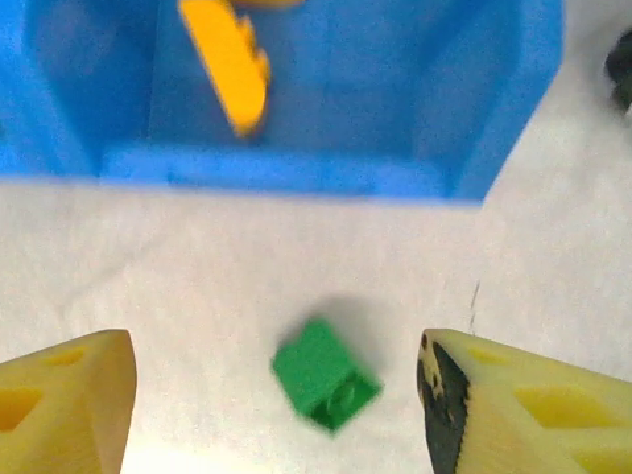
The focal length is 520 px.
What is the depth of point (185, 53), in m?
0.25
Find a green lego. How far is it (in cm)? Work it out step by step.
Pixel: (327, 387)
Endpoints: (290, 342), (354, 415)
Apparent size = sqrt((354 - 290)^2 + (415 - 342)^2) = 97 px
True size ≈ 4.2 cm
Distance from the camera = focal length * true size / apparent size = 520 * 4.2 / 97 = 22.5 cm
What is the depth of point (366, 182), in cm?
18.6
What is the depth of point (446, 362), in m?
0.08
